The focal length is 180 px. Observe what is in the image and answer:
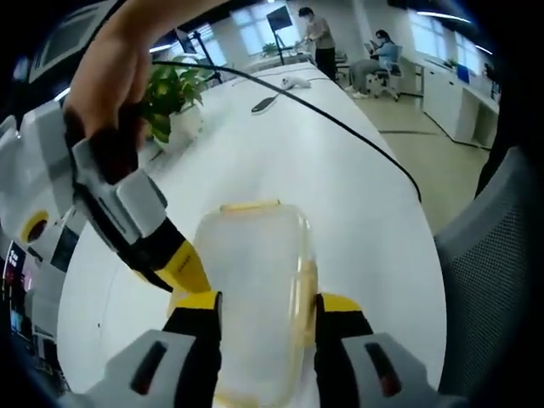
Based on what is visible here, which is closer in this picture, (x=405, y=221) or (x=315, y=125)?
(x=405, y=221)

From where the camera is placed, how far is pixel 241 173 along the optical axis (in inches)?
12.88

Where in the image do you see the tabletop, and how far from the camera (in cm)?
(340, 195), 23.5 cm

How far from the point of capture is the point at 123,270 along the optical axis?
27.4 cm

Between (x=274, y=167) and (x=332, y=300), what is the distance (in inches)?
10.21

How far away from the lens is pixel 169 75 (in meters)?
0.320

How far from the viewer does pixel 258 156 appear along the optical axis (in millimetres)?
344

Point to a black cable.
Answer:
(342, 125)

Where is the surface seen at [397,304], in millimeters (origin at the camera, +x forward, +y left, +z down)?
(132, -134, 97)

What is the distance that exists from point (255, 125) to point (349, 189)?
32.7 cm

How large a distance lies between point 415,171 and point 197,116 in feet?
5.097

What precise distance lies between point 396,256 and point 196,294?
0.662 feet

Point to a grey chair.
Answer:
(493, 280)

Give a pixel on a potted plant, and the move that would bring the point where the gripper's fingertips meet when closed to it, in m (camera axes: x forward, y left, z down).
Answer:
(174,93), offset (0.246, 0.259, -0.382)

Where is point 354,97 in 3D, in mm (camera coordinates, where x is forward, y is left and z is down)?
(2041, -1287, -1697)

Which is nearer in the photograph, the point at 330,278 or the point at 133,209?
the point at 133,209

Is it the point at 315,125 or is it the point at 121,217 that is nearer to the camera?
the point at 121,217

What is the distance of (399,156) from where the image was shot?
3.976ft

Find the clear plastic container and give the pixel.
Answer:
(254, 256)

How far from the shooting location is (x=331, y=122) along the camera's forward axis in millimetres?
356

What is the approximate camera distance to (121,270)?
27.6cm

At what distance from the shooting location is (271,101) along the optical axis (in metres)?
0.524
